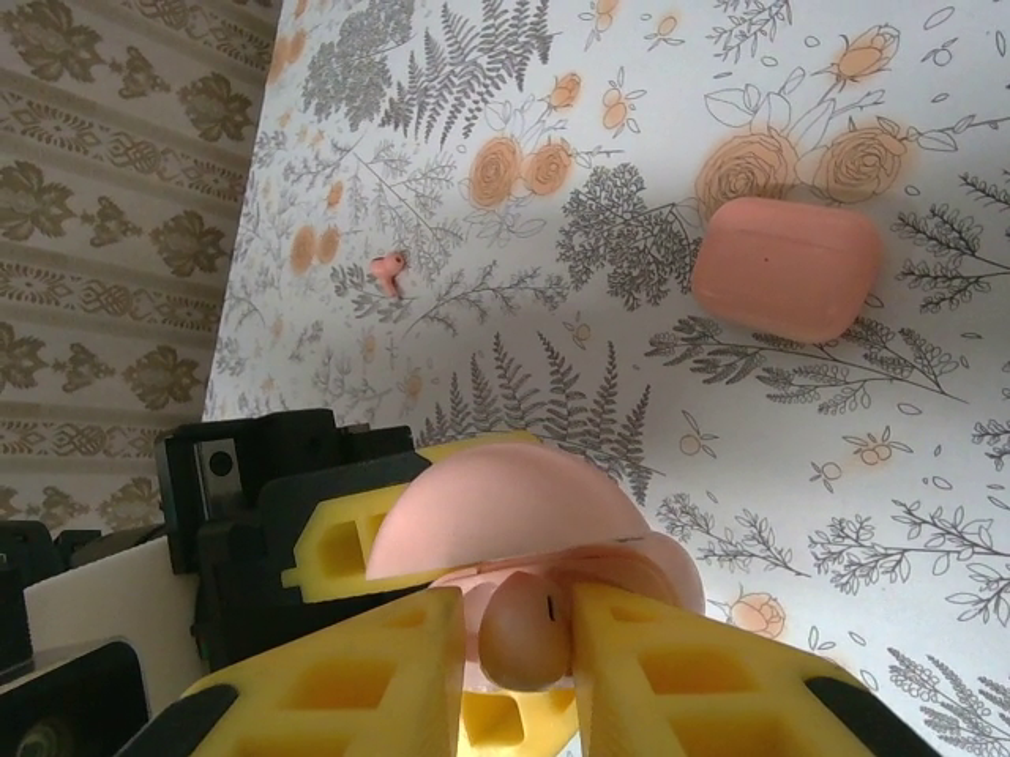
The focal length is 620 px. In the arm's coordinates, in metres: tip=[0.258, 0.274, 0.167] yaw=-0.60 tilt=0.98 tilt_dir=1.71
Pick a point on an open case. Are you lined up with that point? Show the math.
Open case: pixel (521, 513)
Where the gripper would land if it went straight down: (517, 612)
Gap right in the picture ≈ 0.009 m
Gap up in the picture ≈ 0.015 m
Picture right, in the arm's axes = (cos(yaw), sin(yaw)) = (cos(-0.60), sin(-0.60)) = (0.825, -0.565)
Picture up, in the arm's axes = (-sin(yaw), cos(yaw)) = (0.565, 0.825)
Move = gap right × picture right + gap up × picture up = 0.009 × (0.825, -0.565) + 0.015 × (0.565, 0.825) = (0.016, 0.007) m
Target = tip + move = (0.258, 0.274) + (0.016, 0.007) = (0.274, 0.281) m
Length of the move = √(0.016² + 0.007²) = 0.017 m
Lined up (within 0.02 m)? 0.017 < 0.02, so yes
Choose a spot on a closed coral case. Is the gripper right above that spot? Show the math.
Closed coral case: pixel (786, 268)
Where the gripper would land if it went straight down: (517, 612)
Gap right in the picture ≈ 0.001 m
Gap up in the picture ≈ 0.093 m
Picture right, in the arm's axes = (cos(yaw), sin(yaw)) = (cos(-0.60), sin(-0.60)) = (0.825, -0.565)
Picture up, in the arm's axes = (-sin(yaw), cos(yaw)) = (0.565, 0.825)
Move = gap right × picture right + gap up × picture up = 0.001 × (0.825, -0.565) + 0.093 × (0.565, 0.825) = (0.053, 0.076) m
Target = tip + move = (0.258, 0.274) + (0.053, 0.076) = (0.311, 0.350) m
Length of the move = √(0.053² + 0.076²) = 0.093 m
Lined up (within 0.02 m)? 0.093 ≥ 0.02, so no
